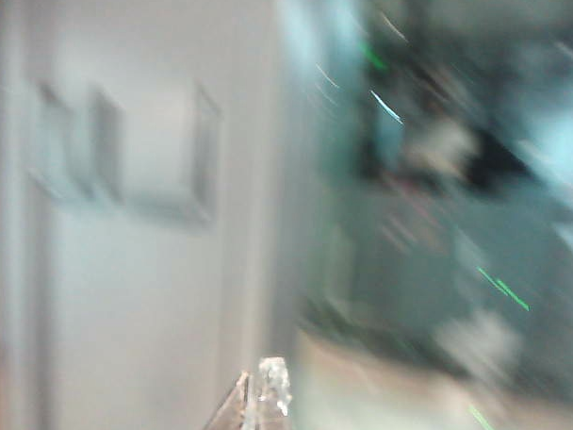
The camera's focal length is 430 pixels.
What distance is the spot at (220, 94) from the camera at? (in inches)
18.7 in.

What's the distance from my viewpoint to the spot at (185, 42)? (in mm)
467 mm.

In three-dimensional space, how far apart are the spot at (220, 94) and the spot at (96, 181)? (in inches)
6.7 in.

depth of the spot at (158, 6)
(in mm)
464 mm.

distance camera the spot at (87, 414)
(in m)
0.530 m.

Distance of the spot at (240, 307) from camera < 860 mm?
Yes.

